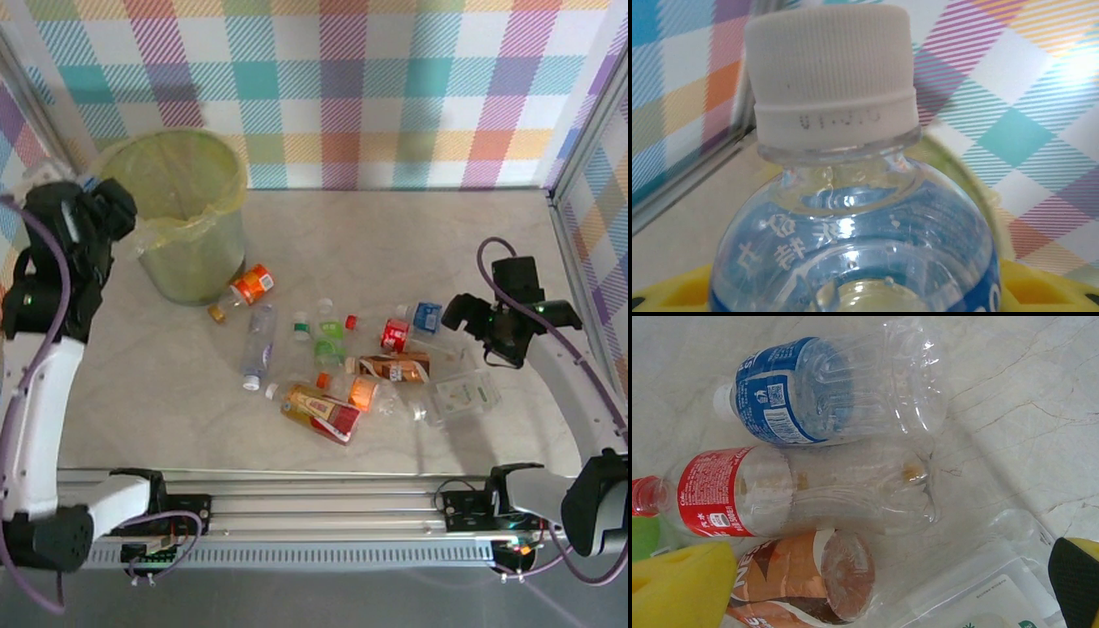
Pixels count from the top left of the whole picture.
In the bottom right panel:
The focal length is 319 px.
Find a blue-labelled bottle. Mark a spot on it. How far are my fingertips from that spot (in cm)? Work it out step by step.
Where the fingertips would meet: pixel (892, 556), depth ≈ 9.3 cm
Blue-labelled bottle: pixel (827, 395), depth ≈ 16.6 cm
Ahead = object depth − fingertip depth = 16.6 − 9.3 = 7.3 cm
Right of the fingertips ≈ -3.3 cm
Down from the fingertips ≈ -5.6 cm
Total distance = √(ahead² + right² + down²) = √(7.3² + (-3.3)² + (-5.6)²) = 9.8 cm
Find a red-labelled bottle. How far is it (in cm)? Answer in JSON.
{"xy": [794, 492], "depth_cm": 20.1}
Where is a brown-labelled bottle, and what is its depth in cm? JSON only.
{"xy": [803, 573], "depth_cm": 18.2}
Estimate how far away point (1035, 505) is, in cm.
20.1
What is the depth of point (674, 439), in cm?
28.1
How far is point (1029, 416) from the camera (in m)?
0.198
